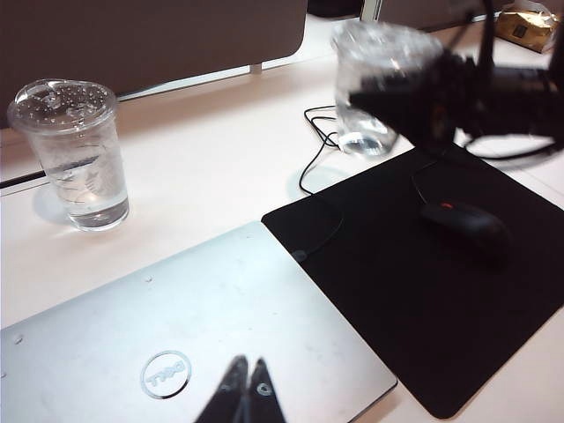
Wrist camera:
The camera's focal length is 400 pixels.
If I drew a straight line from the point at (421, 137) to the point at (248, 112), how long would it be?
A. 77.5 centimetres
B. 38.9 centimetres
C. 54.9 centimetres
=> B. 38.9 centimetres
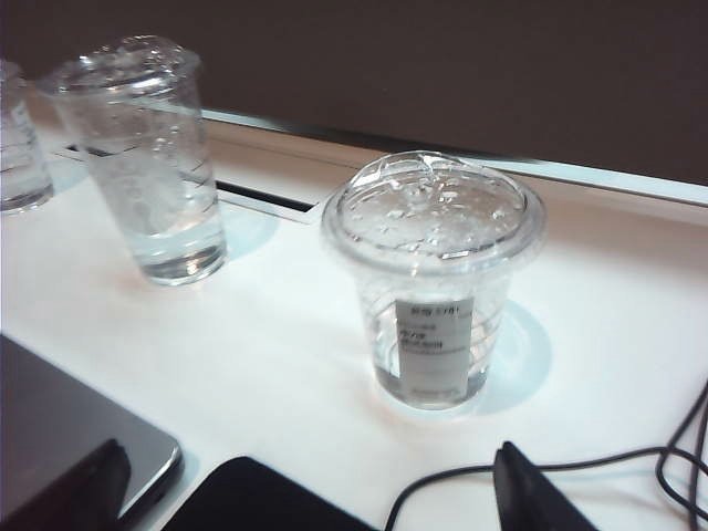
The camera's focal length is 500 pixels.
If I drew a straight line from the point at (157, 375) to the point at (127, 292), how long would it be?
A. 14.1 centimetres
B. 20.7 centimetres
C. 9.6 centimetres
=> C. 9.6 centimetres
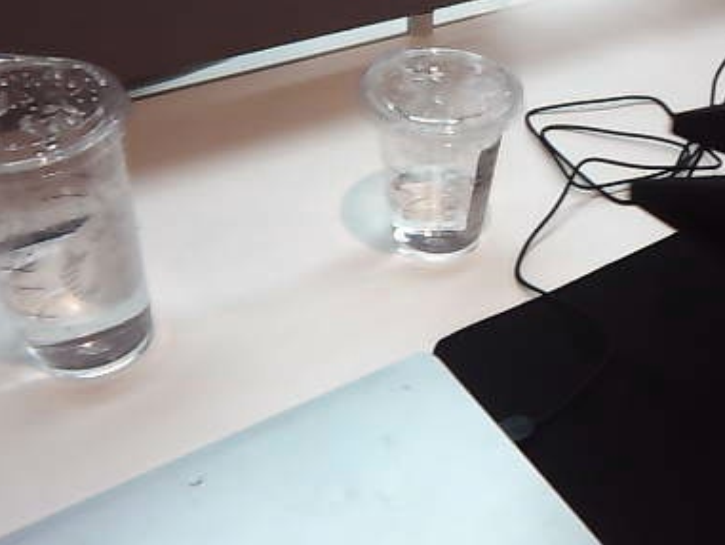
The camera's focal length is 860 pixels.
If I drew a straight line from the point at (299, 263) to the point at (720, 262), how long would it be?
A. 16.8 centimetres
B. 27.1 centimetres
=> B. 27.1 centimetres
